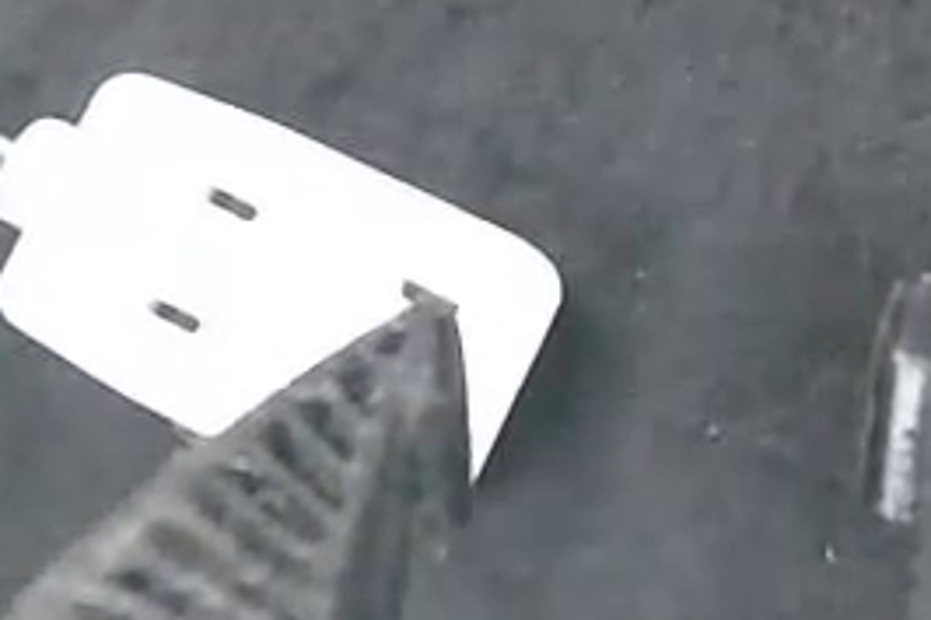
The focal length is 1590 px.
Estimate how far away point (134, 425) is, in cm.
16.7
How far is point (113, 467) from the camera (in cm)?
16.7
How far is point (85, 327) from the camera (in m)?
0.15
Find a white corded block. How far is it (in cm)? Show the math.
Position in the image: (201, 250)
Endpoints: (190, 432), (322, 146)
Apparent size = √((322 - 190)² + (432 - 146)²) = 315 px
Physical size ≈ 2.9 cm
Distance = focal length · physical size / apparent size = 1590 · 2.9 / 315 = 14.6 cm
